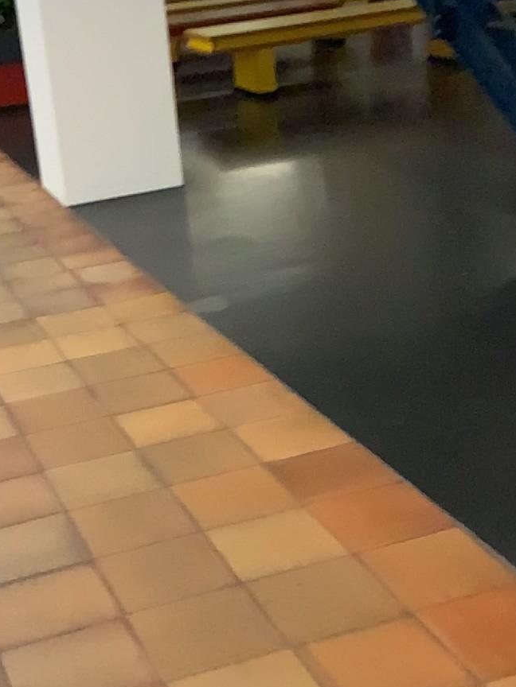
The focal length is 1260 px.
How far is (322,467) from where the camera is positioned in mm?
3062

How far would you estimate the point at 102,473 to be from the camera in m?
3.13

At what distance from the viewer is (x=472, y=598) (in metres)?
2.47

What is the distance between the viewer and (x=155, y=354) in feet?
12.8

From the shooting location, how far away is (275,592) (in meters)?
2.54

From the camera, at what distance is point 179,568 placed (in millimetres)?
2655

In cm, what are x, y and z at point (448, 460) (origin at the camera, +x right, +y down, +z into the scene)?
(45, 28, 303)

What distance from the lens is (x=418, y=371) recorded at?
3.56 m

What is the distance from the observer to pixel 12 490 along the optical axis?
10.1ft

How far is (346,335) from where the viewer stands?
3.88 m
